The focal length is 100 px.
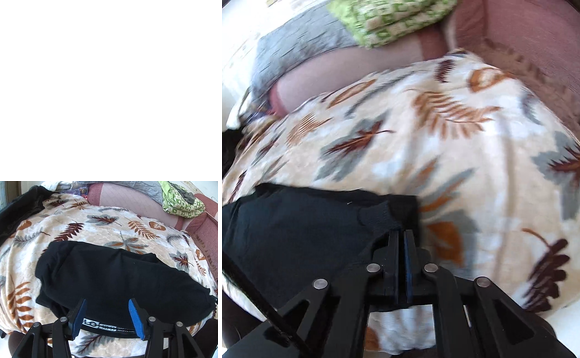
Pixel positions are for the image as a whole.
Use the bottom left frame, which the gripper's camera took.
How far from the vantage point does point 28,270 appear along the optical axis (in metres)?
0.166

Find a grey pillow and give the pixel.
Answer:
(124, 181)

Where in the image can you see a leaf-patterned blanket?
(92,224)

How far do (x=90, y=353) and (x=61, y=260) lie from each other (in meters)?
0.185

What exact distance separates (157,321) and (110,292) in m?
0.112

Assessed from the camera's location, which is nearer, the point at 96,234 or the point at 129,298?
the point at 129,298

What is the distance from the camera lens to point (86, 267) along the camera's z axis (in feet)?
0.591

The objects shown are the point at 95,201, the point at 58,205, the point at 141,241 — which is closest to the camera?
the point at 141,241

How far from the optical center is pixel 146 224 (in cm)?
44.8

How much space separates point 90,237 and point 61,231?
0.106 m

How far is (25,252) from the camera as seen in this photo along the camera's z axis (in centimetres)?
19.3

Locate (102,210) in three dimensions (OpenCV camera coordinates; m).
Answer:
(-0.034, -0.323, 0.459)

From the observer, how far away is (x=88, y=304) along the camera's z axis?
0.150 meters

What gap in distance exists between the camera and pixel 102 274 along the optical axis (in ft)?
0.615

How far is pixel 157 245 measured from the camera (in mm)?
347

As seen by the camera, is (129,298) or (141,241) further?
(141,241)

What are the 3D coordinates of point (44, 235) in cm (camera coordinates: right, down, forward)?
(-19.9, -10.9, 24.0)

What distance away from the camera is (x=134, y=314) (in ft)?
0.293

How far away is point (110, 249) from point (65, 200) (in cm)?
52.5

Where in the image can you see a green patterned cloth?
(182, 203)
